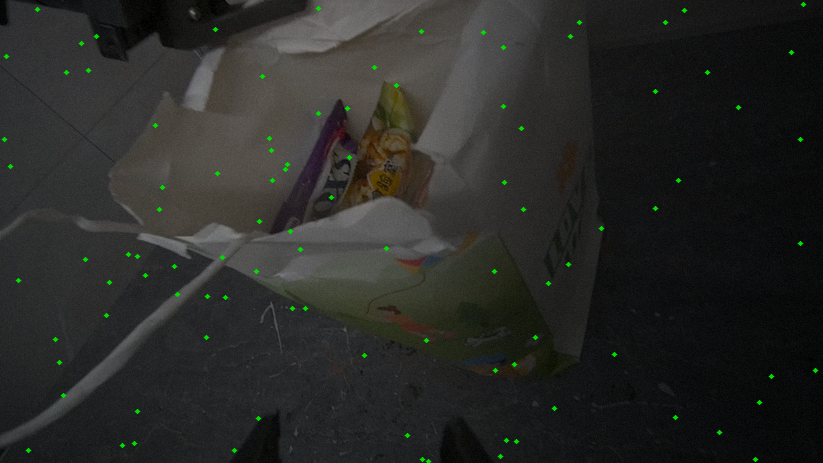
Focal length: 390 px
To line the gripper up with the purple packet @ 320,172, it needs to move 1.0 inches to the left.
